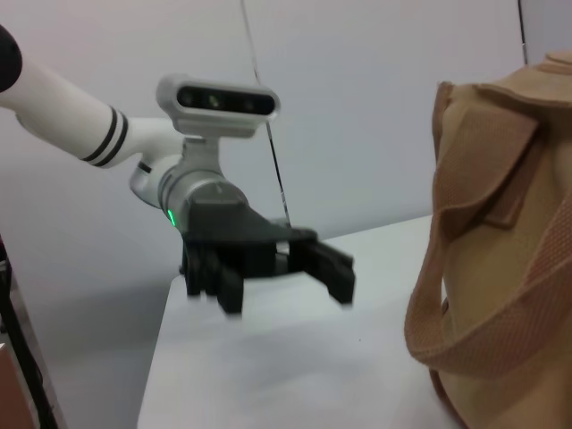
distance from camera to the point at 53,227:
79.7 centimetres
direct distance the point at 376,234–the point at 121,29:
46.4 centimetres
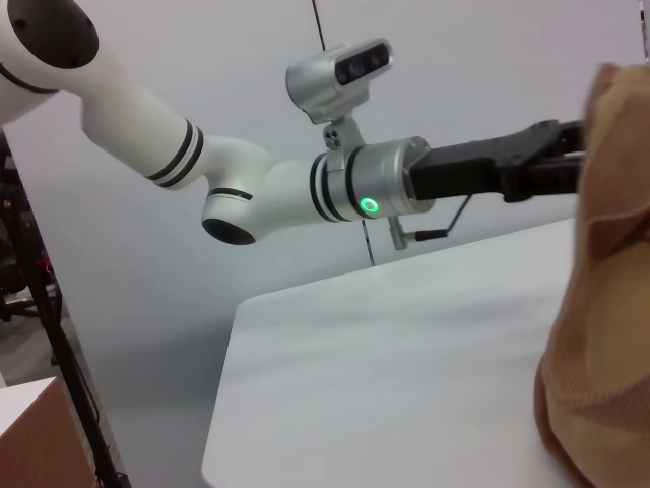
distance from camera to the point at 502,361:
50.4 centimetres
direct distance the point at 267,257–the point at 415,367:
35.8 centimetres
